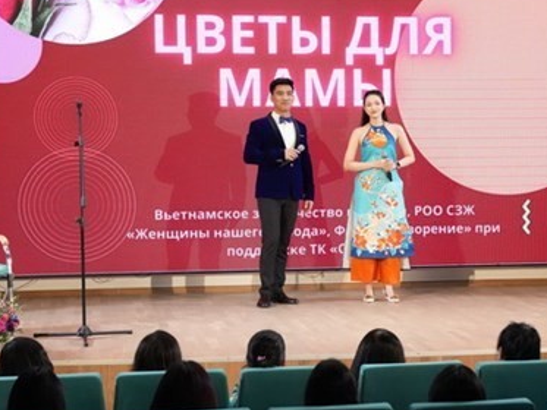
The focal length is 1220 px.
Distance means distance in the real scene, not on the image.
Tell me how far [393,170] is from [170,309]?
5.72 ft

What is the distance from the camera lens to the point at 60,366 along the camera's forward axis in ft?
19.2

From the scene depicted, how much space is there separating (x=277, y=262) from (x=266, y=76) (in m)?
1.50

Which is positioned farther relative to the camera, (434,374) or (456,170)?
(456,170)

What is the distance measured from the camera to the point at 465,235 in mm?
9193

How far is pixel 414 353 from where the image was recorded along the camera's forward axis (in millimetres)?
5999

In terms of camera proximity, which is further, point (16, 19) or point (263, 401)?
point (16, 19)

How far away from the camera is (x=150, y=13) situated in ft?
28.6

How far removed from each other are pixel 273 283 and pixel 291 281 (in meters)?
1.02

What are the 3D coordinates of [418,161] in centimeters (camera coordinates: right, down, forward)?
(109, -32, 915)

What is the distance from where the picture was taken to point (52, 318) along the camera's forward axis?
769 cm

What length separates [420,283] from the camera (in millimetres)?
9360

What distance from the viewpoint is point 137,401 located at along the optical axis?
421 centimetres

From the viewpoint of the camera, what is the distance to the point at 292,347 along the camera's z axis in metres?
6.24

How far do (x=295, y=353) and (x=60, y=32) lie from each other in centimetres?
362

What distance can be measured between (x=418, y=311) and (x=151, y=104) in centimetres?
248

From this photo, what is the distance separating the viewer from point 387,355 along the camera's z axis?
14.9 feet

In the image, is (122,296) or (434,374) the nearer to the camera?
(434,374)

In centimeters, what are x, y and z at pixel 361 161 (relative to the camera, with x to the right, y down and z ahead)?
(59, -29, 821)

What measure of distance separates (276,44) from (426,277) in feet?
7.02

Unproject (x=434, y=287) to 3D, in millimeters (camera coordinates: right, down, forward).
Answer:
(1217, 625, 9192)
